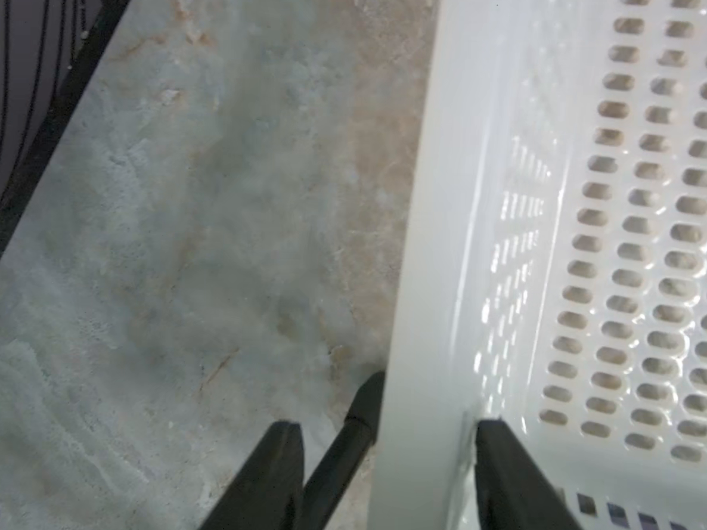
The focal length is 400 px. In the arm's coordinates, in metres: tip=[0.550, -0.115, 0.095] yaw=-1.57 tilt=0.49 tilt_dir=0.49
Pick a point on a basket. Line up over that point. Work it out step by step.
Basket: pixel (682, 287)
Going straight down, the gripper lands at: (389, 435)
Error right in the image: about 0.089 m
Error up in the image: about 0.023 m
Image right, in the arm's axes = (cos(yaw), sin(yaw)) = (cos(-1.57), sin(-1.57)) = (0.001, -1.000)
Image up, in the arm's axes = (-sin(yaw), cos(yaw)) = (1.000, 0.001)
Move = error right * image right + error up * image up = 0.089 * (0.001, -1.000) + 0.023 * (1.000, 0.001) = (0.023, -0.089) m
Target = tip + move = (0.550, -0.115) + (0.023, -0.089) = (0.573, -0.204) m
Length of the move = sqrt(0.023^2 + (-0.089)^2) = 0.092 m
Lined up to begin with (within 0.02 m)? 0.092 >= 0.02, so no
